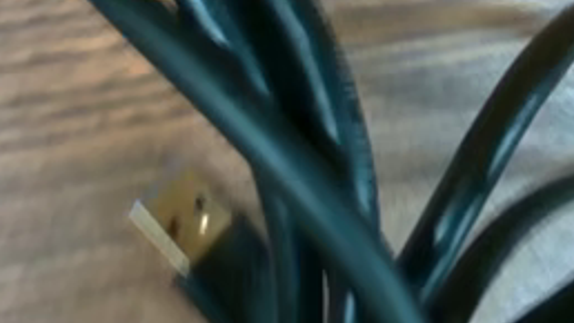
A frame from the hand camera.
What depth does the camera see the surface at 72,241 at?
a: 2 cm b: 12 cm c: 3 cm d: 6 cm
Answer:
b: 12 cm
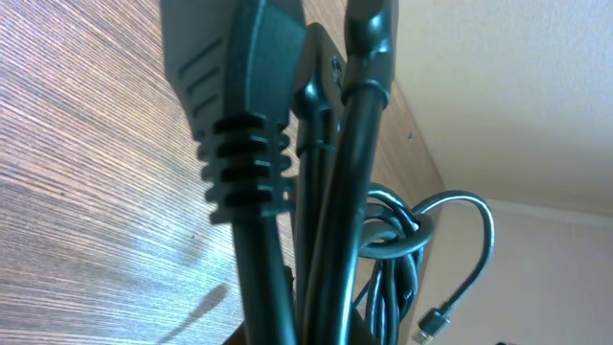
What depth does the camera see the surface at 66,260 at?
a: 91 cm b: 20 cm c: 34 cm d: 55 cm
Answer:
b: 20 cm
